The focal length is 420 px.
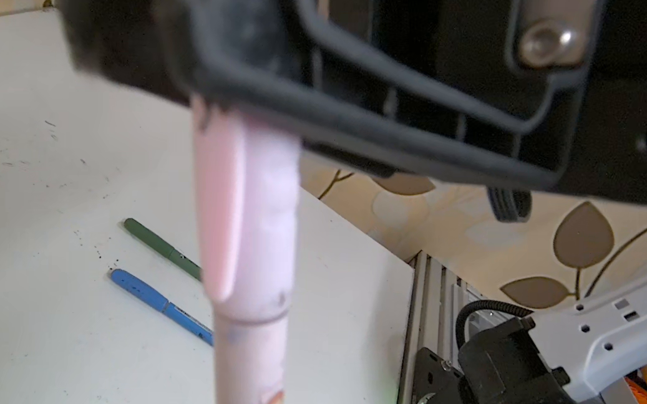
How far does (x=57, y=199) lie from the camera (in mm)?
392

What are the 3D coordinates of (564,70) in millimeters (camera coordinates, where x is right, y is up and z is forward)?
(38, 19, 79)

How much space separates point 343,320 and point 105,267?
0.282 metres

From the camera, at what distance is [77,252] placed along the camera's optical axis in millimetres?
364

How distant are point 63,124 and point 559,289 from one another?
753 millimetres

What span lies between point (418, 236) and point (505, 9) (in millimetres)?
675

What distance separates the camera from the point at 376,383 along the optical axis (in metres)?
0.468

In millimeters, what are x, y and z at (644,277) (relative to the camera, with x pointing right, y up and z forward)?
(245, -58, 374)

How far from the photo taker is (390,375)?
49.0cm

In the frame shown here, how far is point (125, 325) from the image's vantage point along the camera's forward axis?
13.45 inches

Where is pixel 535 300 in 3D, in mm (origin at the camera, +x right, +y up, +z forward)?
(333, -153, 737)

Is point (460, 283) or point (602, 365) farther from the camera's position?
point (460, 283)

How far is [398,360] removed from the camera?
20.36 inches

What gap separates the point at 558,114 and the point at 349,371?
41.9cm

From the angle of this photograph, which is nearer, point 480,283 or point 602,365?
point 602,365

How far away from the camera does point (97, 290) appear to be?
13.71 inches

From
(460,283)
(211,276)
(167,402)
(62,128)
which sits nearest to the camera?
(211,276)

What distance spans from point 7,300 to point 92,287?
7.0 cm

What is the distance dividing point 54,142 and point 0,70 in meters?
0.134

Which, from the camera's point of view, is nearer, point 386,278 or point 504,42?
point 504,42

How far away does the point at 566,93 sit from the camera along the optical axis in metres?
0.081

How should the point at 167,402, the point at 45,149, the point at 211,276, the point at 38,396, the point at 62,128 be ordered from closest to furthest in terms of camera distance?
the point at 211,276
the point at 38,396
the point at 167,402
the point at 45,149
the point at 62,128

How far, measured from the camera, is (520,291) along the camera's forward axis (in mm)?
735
